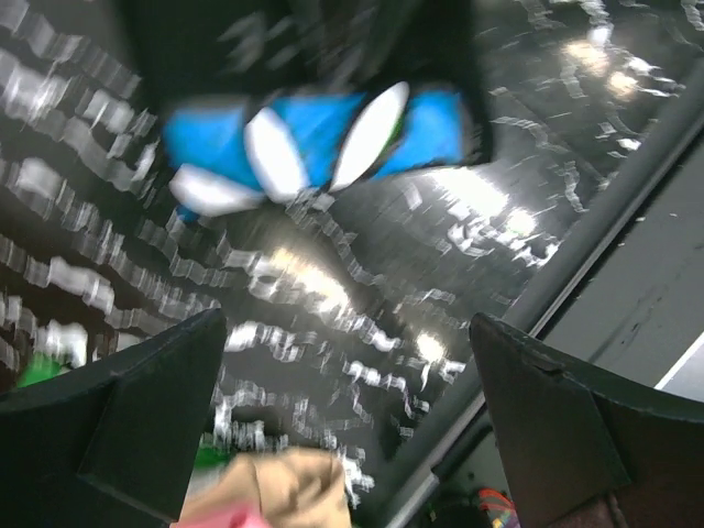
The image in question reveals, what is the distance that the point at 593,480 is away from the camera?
7.6 cm

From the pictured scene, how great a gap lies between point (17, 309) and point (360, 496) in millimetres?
332

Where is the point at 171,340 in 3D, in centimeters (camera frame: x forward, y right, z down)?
(11.0, -4.7, 1.9)

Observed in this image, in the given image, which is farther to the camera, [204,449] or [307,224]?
[204,449]

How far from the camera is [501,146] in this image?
32.9cm

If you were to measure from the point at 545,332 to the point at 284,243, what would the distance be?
23.6 cm

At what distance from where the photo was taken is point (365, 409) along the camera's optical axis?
377 millimetres

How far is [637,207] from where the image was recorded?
0.351 m

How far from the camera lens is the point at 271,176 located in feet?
0.948

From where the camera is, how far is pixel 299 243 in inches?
13.21

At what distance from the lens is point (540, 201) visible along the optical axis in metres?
0.343

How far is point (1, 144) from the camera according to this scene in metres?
0.302

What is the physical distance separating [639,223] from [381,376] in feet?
0.824

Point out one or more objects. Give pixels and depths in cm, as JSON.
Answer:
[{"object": "black tee", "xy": [319, 143], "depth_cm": 28.3}, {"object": "marbled table", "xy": [462, 198], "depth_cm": 33.7}, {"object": "tan tee", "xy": [275, 484], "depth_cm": 35.4}]

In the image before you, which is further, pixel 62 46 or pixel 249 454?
pixel 249 454

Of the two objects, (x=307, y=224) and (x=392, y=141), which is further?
(x=307, y=224)

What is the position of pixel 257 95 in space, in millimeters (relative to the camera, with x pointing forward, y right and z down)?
(277, -62, -112)

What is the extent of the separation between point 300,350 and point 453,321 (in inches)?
5.15
